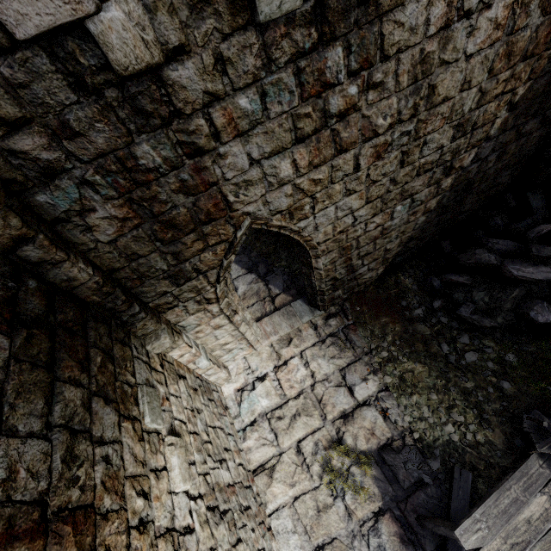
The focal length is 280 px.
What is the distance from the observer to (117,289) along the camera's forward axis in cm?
354

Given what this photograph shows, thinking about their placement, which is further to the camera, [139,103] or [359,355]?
[359,355]

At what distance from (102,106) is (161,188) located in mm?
879

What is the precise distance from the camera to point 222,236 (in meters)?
3.89

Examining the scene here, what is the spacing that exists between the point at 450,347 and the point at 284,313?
3967 mm

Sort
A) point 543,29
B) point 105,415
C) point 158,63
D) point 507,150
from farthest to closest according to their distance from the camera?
point 507,150 → point 543,29 → point 105,415 → point 158,63

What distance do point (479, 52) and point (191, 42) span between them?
11.8 ft

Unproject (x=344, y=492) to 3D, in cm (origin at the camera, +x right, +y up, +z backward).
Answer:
(136, -428, -542)

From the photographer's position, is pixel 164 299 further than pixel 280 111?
Yes

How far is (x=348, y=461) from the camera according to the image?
5.66 metres

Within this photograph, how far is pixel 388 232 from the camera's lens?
5.88 metres

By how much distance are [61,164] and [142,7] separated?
57.5 inches

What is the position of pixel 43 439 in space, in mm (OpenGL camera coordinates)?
(-1786, -1263, -2121)

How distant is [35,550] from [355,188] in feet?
16.2

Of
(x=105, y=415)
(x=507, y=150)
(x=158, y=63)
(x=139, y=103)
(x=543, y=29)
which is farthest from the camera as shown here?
(x=507, y=150)

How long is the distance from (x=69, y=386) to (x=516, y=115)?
7452mm

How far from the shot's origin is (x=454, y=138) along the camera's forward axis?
14.7ft

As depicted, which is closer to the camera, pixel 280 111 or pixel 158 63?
pixel 158 63

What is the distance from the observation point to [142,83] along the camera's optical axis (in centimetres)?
233

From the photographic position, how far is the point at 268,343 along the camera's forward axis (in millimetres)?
7160

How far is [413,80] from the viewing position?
3396mm

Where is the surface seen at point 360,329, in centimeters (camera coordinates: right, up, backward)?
(215, -136, -697)

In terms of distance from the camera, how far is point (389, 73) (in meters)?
3.21
